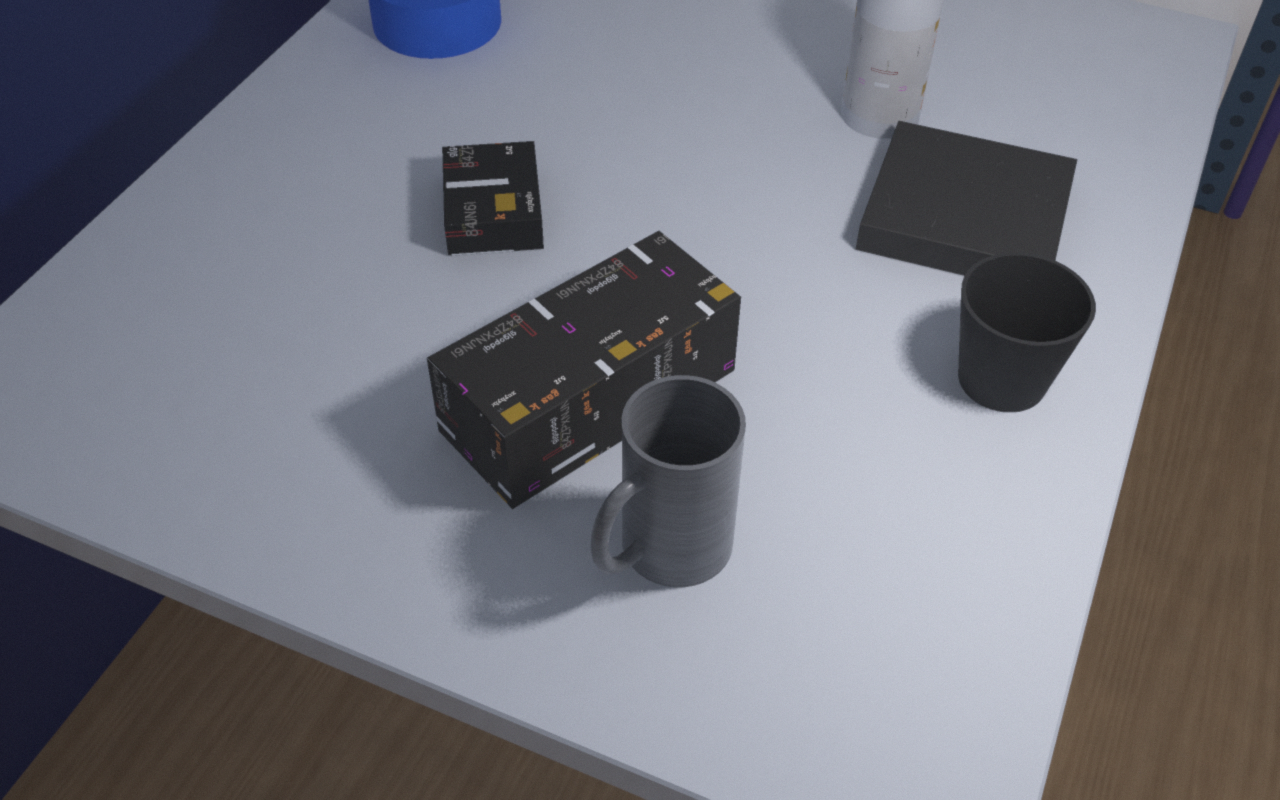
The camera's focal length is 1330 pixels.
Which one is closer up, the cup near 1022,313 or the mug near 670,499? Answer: The mug.
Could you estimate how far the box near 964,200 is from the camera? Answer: 978 millimeters.
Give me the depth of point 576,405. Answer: 797 millimeters.
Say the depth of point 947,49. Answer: 1151 millimeters.
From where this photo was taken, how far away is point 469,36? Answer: 1131 millimeters.
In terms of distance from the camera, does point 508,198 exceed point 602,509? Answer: Yes.
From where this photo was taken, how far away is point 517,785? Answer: 1463 millimeters.
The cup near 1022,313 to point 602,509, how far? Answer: 349 millimeters.
